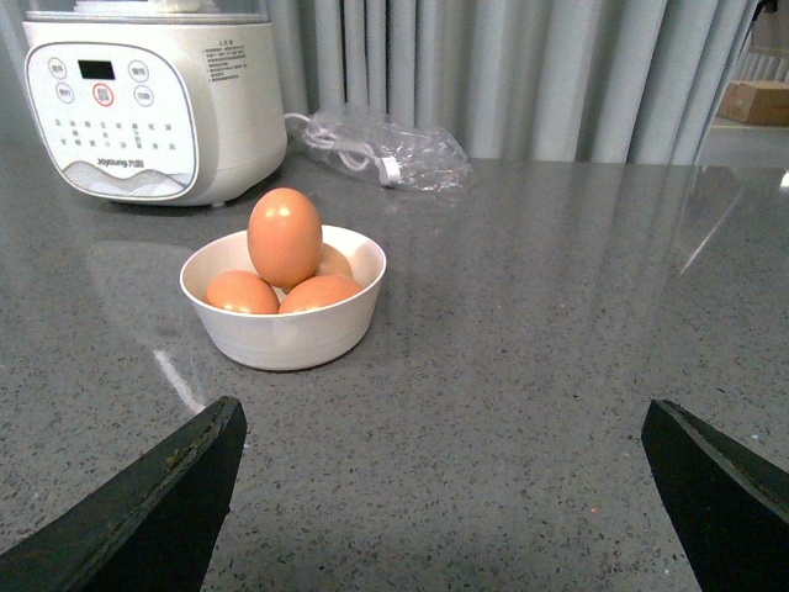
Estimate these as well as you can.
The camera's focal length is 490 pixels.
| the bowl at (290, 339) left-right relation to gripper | Left. |
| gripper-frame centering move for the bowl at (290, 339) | Left 6.3cm and down 7.5cm. |
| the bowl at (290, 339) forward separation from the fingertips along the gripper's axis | 13.4cm. |
